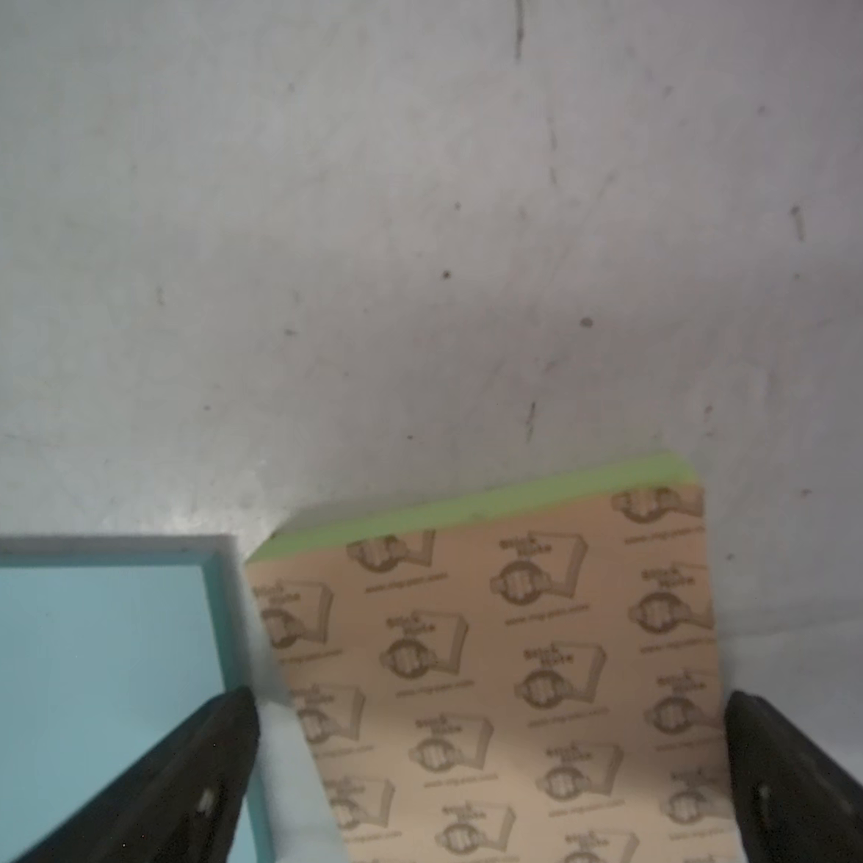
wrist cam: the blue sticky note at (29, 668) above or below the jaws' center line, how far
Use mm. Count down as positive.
-5

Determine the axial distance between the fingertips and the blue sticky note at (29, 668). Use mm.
6

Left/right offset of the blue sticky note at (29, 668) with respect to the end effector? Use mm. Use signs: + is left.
93

